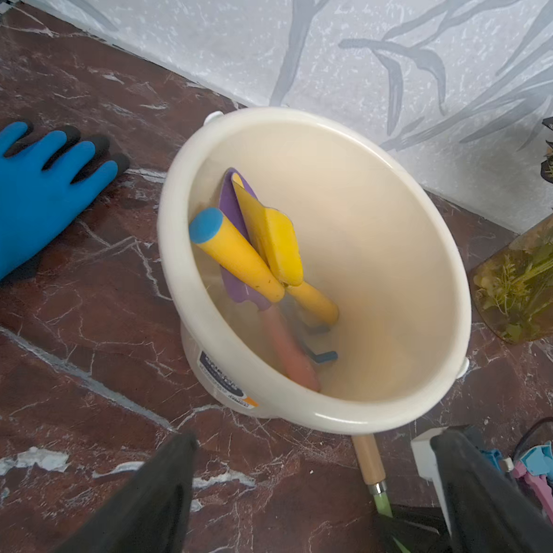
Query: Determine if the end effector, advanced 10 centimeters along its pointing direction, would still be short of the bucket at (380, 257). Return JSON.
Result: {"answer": true}
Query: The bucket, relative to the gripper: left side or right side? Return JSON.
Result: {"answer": "right"}
